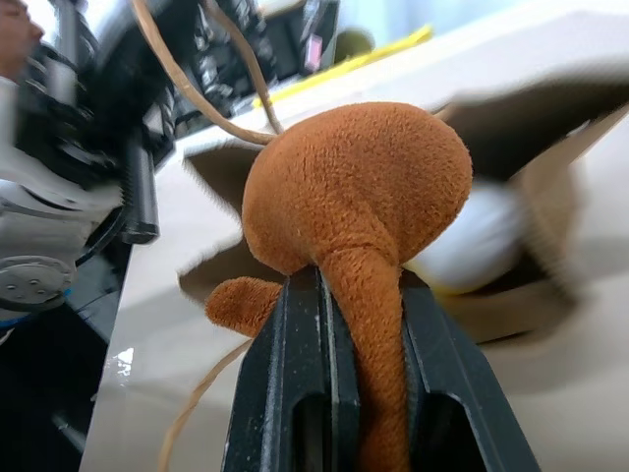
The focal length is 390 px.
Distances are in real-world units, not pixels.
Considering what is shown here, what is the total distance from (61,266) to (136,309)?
0.129 metres

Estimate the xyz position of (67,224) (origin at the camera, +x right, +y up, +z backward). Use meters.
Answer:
(-0.142, 0.007, -0.223)

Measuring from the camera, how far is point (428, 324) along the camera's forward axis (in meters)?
0.066

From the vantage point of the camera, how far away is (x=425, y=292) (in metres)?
0.076

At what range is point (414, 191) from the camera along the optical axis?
81 mm

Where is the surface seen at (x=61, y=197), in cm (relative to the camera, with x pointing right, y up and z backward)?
(-11.9, 1.9, -18.1)

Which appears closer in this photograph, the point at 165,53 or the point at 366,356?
the point at 366,356

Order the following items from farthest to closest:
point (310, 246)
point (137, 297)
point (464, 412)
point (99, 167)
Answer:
point (137, 297) → point (99, 167) → point (310, 246) → point (464, 412)

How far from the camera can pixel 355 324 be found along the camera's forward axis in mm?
66

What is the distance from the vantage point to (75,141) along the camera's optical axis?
167 mm

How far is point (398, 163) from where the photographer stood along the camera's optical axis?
8.2 centimetres

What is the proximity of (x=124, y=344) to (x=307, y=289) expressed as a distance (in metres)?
0.306

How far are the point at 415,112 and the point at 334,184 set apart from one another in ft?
0.086

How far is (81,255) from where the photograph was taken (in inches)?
9.65

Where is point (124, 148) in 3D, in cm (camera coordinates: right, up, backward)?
(-7.7, 3.6, -15.7)

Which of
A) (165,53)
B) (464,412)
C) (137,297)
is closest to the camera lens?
(464,412)

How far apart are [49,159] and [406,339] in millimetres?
174

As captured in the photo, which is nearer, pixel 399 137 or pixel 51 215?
pixel 399 137

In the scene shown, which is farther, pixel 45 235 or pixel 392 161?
pixel 45 235

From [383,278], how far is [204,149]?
0.363 feet

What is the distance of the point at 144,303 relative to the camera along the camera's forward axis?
366mm

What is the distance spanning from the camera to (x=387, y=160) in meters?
0.082

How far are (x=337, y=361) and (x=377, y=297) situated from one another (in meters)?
0.013
